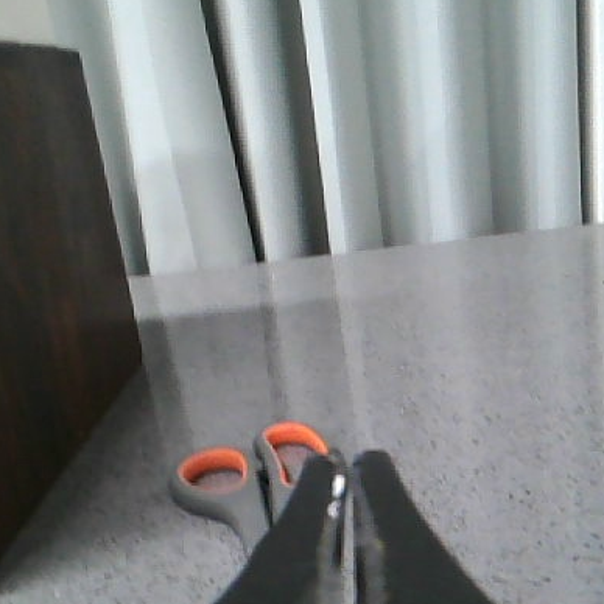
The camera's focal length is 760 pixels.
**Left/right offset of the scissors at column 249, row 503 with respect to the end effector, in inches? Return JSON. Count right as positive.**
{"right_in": -1.5}

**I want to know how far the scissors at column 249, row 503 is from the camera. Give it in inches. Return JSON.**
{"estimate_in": 12.7}

